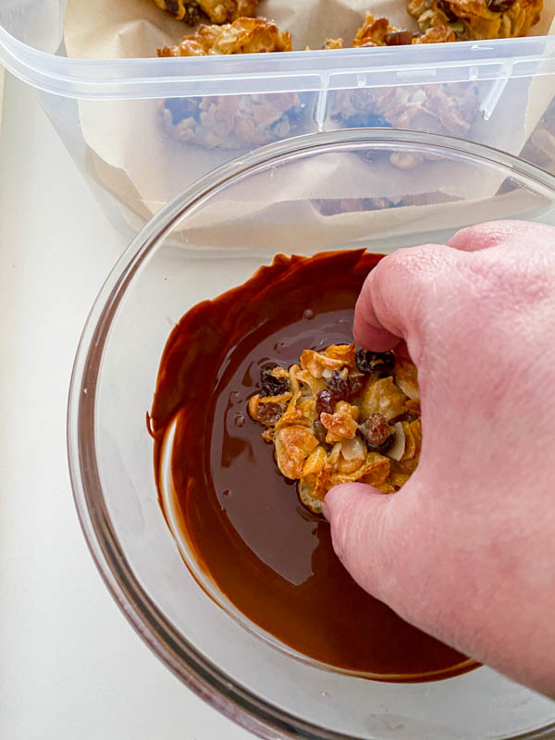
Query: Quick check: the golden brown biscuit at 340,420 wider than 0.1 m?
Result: nope
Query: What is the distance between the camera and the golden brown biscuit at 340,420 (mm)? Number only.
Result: 305
